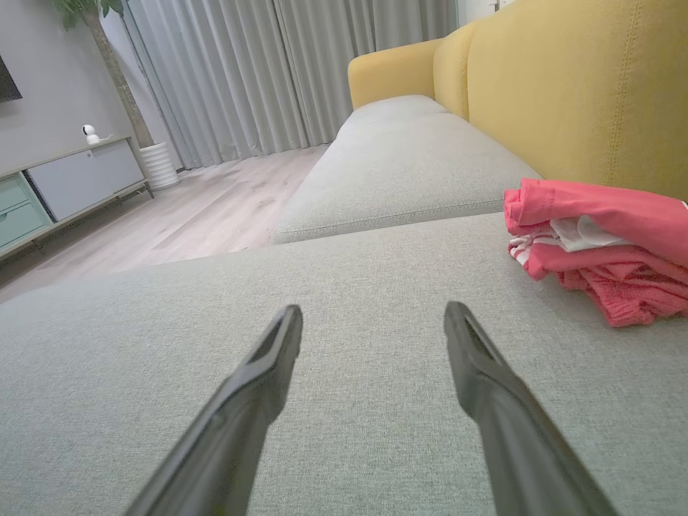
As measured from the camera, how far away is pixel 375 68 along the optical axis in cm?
262.8

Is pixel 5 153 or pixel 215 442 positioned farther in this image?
pixel 5 153

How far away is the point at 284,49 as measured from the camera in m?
3.445

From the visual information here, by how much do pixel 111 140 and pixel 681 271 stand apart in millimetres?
3202

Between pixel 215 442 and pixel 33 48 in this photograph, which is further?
pixel 33 48

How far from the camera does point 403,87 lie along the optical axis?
8.601 ft

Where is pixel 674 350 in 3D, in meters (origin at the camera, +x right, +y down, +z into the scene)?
(0.210, 0.058, 0.201)

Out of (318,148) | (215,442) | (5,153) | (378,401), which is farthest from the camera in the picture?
(318,148)

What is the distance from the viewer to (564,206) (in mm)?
218

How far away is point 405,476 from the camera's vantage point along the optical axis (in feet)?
0.580

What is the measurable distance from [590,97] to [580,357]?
0.486 m

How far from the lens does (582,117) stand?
1.792ft

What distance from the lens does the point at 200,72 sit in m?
3.621

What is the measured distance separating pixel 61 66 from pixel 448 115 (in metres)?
2.866

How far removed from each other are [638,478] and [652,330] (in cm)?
11.1

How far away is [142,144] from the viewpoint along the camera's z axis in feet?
10.753

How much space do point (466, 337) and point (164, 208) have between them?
288.1 cm

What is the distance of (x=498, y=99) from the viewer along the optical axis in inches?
39.61

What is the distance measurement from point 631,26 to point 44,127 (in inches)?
124.51

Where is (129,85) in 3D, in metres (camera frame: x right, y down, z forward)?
(-1.903, -1.528, 3.332)

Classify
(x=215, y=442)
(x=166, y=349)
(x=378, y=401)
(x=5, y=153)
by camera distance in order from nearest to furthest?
(x=215, y=442) → (x=378, y=401) → (x=166, y=349) → (x=5, y=153)

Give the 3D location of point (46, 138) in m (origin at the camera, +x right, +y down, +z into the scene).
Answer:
(-1.973, -0.792, 2.472)

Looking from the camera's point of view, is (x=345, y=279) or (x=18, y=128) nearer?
(x=345, y=279)
